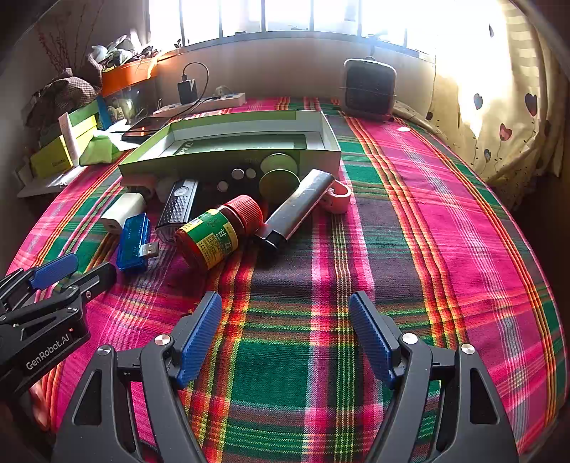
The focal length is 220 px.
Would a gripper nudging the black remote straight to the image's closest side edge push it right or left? Left
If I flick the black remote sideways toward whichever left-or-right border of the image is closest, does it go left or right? Left
